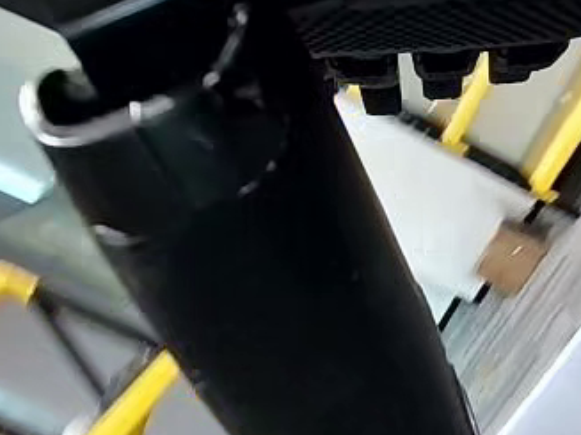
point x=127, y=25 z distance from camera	5.8 cm
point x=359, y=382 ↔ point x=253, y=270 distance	2.1 cm
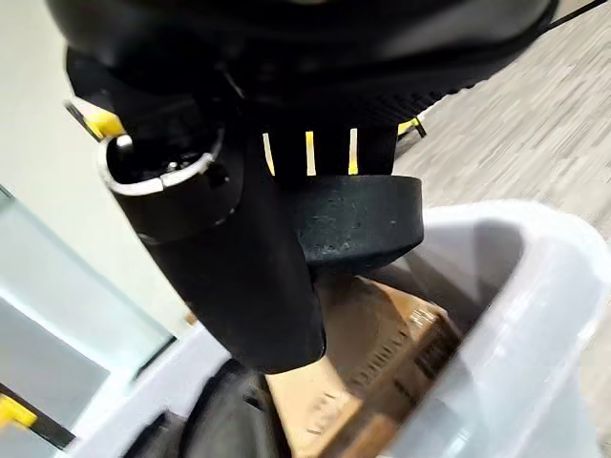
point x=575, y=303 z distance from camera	10.1 cm
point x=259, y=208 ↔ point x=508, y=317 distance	10.2 cm
